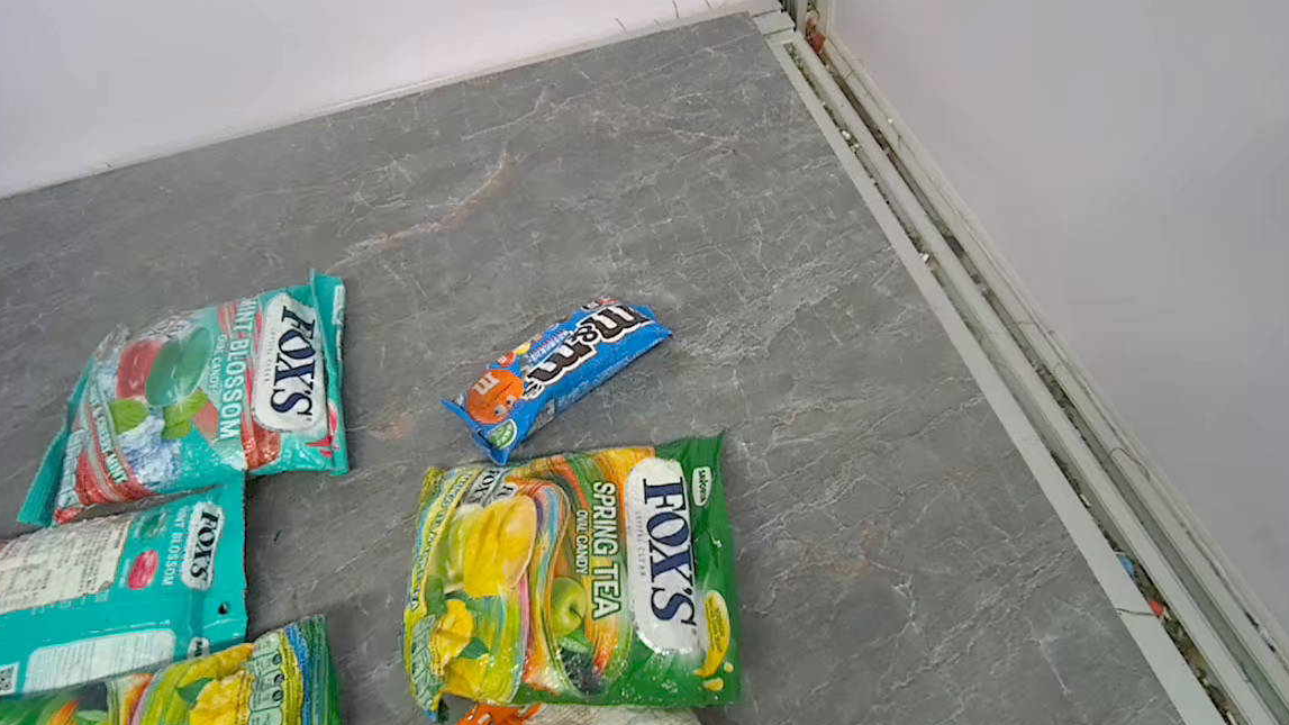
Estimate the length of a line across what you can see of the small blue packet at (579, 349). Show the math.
True span ≈ 11.0 cm
Endpoints: (471, 433), (639, 305)
Span in the image = √((639 - 471)² + (433 - 305)²) = 211 px
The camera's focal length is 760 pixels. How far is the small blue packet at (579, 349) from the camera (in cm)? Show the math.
Distance from the camera = focal length · true span / span in the image = 760 · 11.0 / 211 = 39.6 cm
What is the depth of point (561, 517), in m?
0.337
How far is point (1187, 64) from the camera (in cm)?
33.1
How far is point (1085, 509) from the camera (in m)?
0.358
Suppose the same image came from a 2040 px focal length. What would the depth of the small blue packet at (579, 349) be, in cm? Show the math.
Distance from the camera = focal length · true span / span in the image = 2040 · 11.0 / 211 = 106.4 cm
